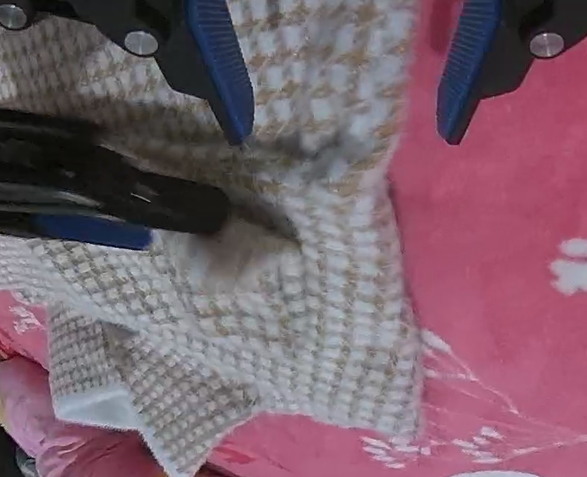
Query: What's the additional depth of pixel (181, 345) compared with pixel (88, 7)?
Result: Roughly 23.7 centimeters.
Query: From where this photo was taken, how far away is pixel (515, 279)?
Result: Roughly 17.8 centimeters.
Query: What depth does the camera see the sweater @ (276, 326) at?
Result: Roughly 23.2 centimeters.
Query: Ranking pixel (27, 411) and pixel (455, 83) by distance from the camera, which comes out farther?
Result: Pixel (27, 411).
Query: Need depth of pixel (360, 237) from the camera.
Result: Roughly 17.7 centimeters.
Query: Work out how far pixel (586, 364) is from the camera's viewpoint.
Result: Roughly 18.8 centimeters.
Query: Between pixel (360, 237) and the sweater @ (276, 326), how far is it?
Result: Roughly 8.0 centimeters.
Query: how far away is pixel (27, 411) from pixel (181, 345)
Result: Roughly 61.3 centimeters.
